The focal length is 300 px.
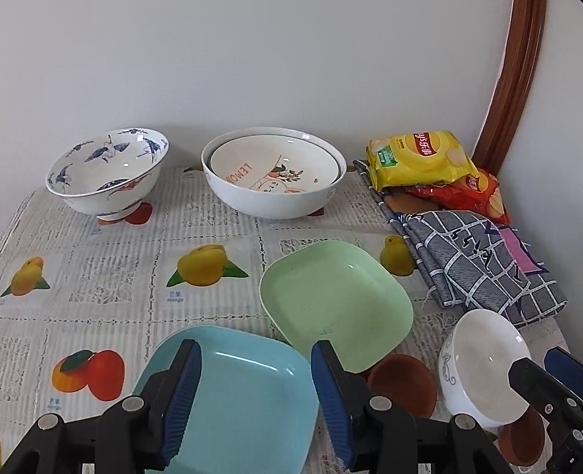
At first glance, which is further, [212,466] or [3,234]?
[3,234]

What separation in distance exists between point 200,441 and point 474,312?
0.284 metres

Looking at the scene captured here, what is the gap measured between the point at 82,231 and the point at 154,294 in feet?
0.559

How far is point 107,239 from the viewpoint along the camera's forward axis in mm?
333

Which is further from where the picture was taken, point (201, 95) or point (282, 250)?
point (201, 95)

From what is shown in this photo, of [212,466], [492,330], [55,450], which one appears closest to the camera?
[55,450]

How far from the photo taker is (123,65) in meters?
0.347

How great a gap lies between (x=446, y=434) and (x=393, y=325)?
0.237 metres

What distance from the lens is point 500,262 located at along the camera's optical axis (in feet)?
1.197

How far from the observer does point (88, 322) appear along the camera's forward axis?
0.807 ft

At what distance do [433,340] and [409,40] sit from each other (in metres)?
0.486

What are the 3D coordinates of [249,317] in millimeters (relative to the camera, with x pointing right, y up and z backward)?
(-41, -79, -285)

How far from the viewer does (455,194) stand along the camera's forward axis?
0.451 metres

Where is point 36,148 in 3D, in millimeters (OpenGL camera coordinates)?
(-445, 180, -369)

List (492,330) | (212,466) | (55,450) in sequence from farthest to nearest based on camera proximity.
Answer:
(492,330)
(212,466)
(55,450)

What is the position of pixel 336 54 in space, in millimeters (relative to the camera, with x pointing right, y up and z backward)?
(82, 305, -423)

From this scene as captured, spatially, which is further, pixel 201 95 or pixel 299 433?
pixel 201 95

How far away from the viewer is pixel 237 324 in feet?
0.905

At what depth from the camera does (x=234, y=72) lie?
409mm

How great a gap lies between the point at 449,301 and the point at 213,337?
0.871ft

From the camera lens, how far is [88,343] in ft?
0.756

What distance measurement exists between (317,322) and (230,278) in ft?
0.343

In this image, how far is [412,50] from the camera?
431mm
